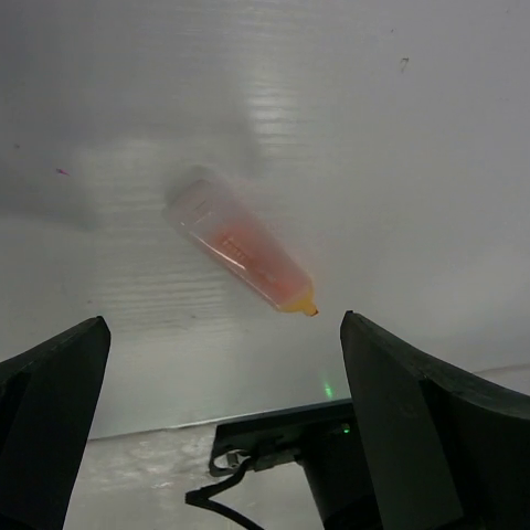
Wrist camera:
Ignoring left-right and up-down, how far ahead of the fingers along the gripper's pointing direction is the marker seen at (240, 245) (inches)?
2.0 inches.

